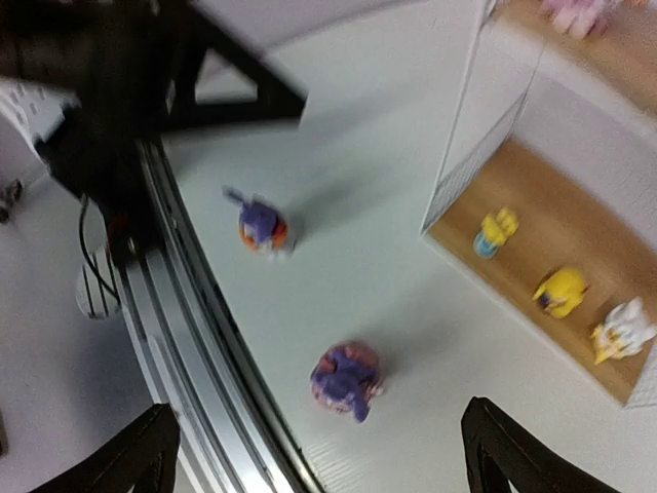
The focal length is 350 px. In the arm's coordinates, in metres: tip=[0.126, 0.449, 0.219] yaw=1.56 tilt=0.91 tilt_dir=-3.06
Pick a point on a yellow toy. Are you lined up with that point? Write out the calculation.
Yellow toy: at (559, 295)
Going straight down, the gripper lands at: (351, 411)
Offset right in the picture ≈ 0.190 m
Offset up in the picture ≈ 0.077 m
Picture right, in the arm's axes = (cos(yaw), sin(yaw)) = (cos(1.56), sin(1.56)) = (0.011, 1.000)
Picture up, in the arm's axes = (-sin(yaw), cos(yaw)) = (-1.000, 0.011)
Move = offset right × picture right + offset up × picture up = 0.190 × (0.011, 1.000) + 0.077 × (-1.000, 0.011) = (-0.075, 0.191) m
Target = tip + move = (0.126, 0.449) + (-0.075, 0.191) = (0.051, 0.640) m
Length of the move = √((-0.075)² + 0.191²) = 0.205 m
Lined up (within 0.02 m)? 0.205 ≥ 0.02, so no
